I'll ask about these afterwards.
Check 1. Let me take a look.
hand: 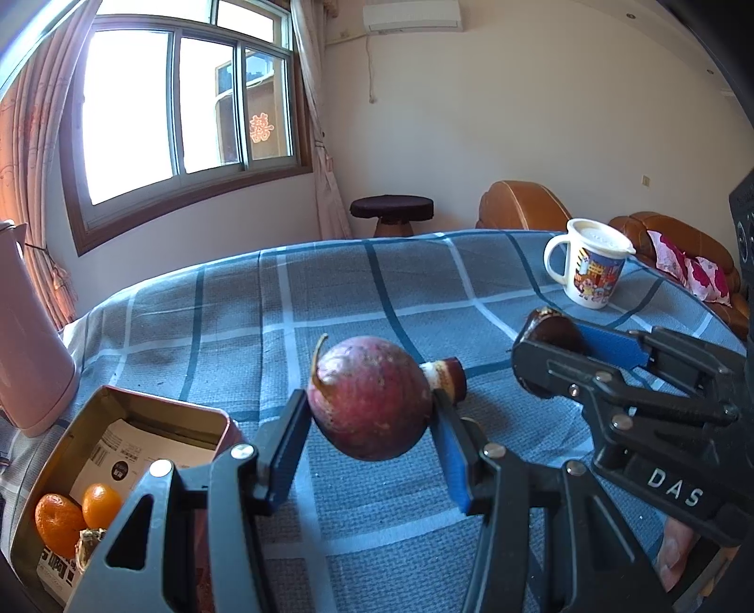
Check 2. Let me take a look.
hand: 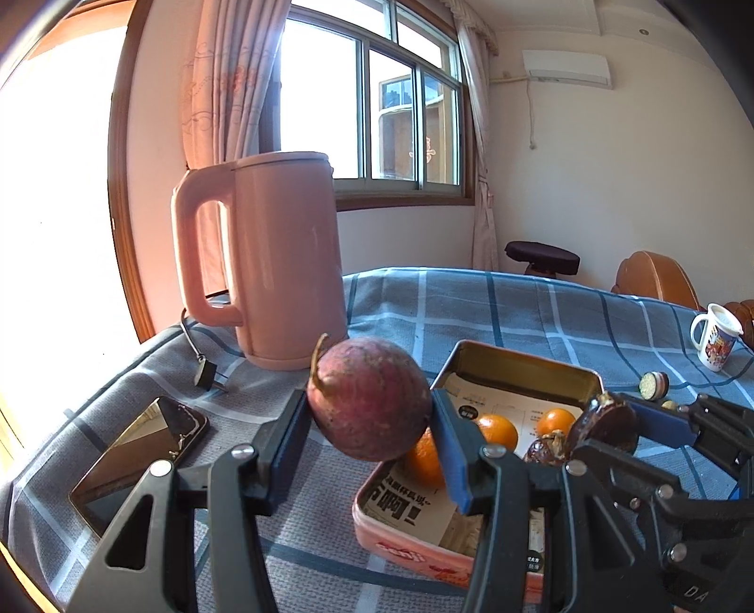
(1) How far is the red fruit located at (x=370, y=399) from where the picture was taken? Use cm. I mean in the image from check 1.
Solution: 9.3 cm
